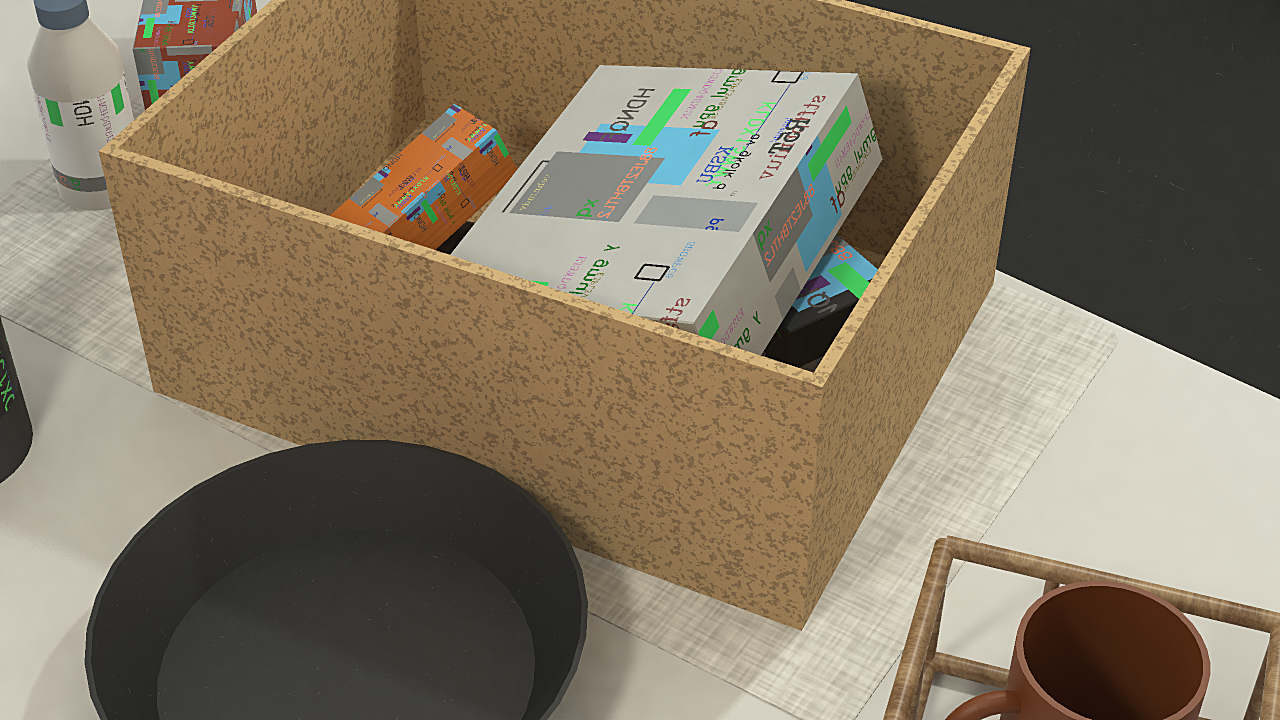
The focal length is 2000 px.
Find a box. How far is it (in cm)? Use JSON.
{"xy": [686, 195], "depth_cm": 104.2}
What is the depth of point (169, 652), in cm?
99.6
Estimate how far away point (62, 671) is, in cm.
99.2
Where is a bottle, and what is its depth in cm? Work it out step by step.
Pixel: (77, 98)
Edges: (39, 112), (127, 91)
Size in pixels = √((127 - 39)² + (112 - 91)²) = 90 px
True size ≈ 5.4 cm
Depth = focal length × true size / size in pixels = 2000 × 5.4 / 90 = 120.0 cm
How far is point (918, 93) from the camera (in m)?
1.136
